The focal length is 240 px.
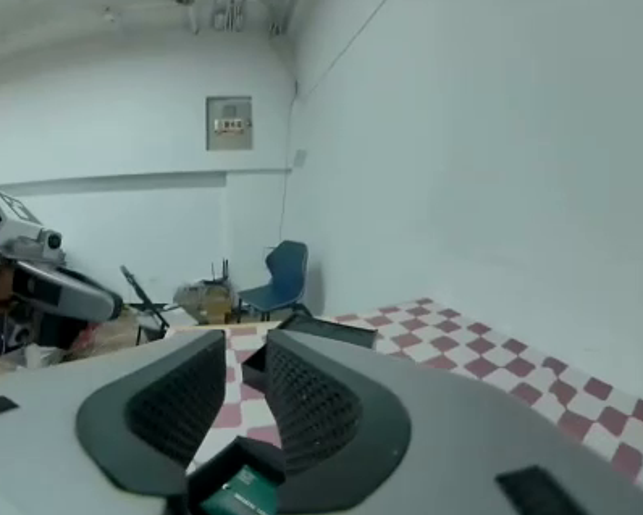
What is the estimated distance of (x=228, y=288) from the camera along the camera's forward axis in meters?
2.159

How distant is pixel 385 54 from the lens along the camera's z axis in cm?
96.5

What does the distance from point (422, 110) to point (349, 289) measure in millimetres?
1157

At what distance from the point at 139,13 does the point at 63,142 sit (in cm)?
149.3

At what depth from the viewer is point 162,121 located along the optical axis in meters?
1.679

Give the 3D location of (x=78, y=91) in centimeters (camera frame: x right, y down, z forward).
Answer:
(-223.9, -155.2, 120.7)

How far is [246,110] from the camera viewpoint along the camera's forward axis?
78.19 inches

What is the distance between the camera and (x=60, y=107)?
116.4cm

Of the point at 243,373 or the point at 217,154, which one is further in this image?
the point at 217,154

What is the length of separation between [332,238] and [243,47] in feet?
6.906

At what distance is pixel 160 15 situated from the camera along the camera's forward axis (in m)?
1.232

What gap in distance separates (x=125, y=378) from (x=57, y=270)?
22.8 cm

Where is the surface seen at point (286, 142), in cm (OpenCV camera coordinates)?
(-30.3, -112.4, 222.6)

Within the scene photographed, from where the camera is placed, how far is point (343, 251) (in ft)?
5.708

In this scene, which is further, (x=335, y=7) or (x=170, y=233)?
(x=170, y=233)

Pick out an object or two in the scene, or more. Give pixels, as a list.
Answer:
- packet (241, 501)

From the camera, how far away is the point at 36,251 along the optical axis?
13.7 cm
